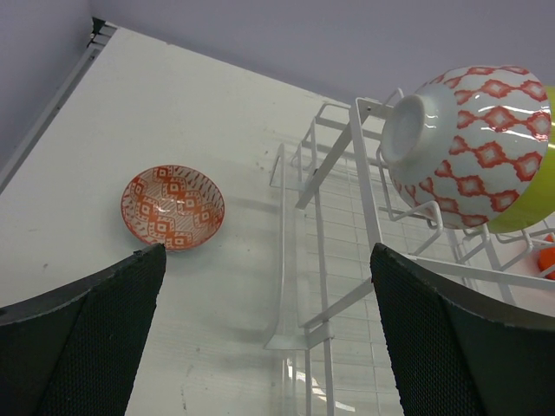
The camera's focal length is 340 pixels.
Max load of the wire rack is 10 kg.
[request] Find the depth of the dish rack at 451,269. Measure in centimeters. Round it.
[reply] Roughly 23 centimetres.
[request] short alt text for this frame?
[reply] Patterned bowls and a white dish rack
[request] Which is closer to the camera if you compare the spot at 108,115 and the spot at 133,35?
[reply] The spot at 108,115.
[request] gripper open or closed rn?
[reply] It's open, with a wide gap between the two black fingers.
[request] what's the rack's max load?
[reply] 10 kg
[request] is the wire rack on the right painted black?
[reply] No, the wire rack is white.
